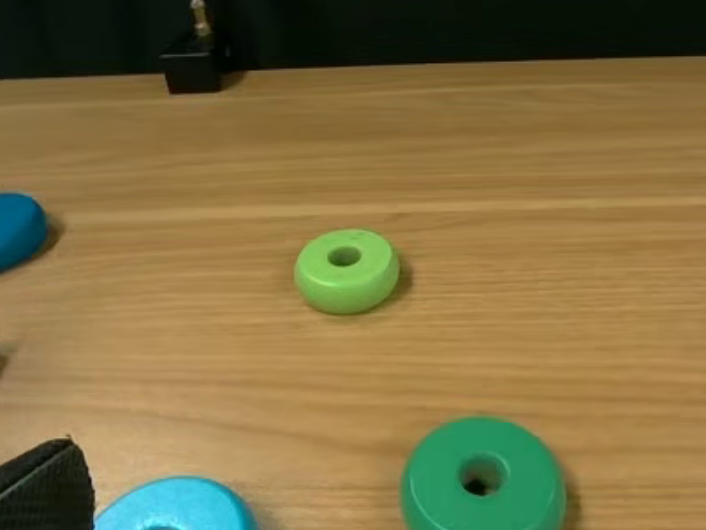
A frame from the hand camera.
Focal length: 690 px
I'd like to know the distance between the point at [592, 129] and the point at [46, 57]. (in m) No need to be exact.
about 0.58 m
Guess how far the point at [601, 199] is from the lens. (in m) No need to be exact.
about 0.40 m
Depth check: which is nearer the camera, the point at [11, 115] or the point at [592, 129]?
the point at [592, 129]
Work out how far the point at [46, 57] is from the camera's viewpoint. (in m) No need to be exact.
about 0.75 m
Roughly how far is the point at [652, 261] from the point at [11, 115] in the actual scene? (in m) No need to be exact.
about 0.52 m
